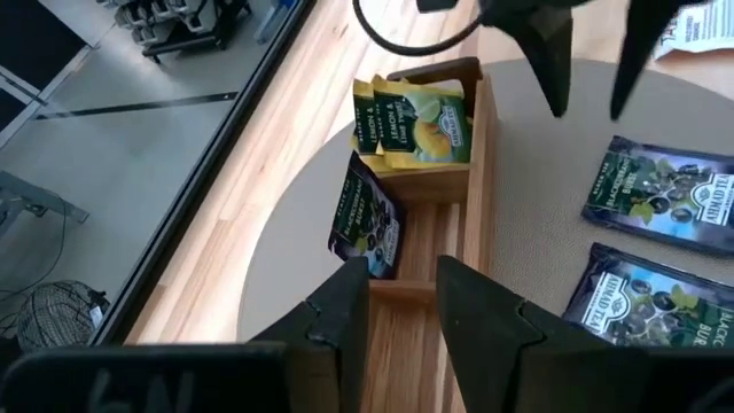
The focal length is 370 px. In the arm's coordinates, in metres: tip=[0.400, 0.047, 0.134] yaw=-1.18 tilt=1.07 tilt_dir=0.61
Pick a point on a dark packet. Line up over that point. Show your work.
Dark packet: pixel (367, 217)
Going straight down, the gripper lands at: (479, 383)
Gap right in the picture ≈ -0.043 m
Gap up in the picture ≈ 0.086 m
Picture right, in the arm's axes = (cos(yaw), sin(yaw)) = (cos(-1.18), sin(-1.18)) = (0.381, -0.925)
Picture up, in the arm's axes = (-sin(yaw), cos(yaw)) = (0.925, 0.381)
Move = gap right · picture right + gap up · picture up = -0.043 · (0.381, -0.925) + 0.086 · (0.925, 0.381) = (0.063, 0.073) m
Goal = tip + move = (0.400, 0.047) + (0.063, 0.073) = (0.463, 0.120) m
Distance to move = √(0.063² + 0.073²) = 0.096 m
Already lined up (within 0.02 m)? 0.096 ≥ 0.02, so no
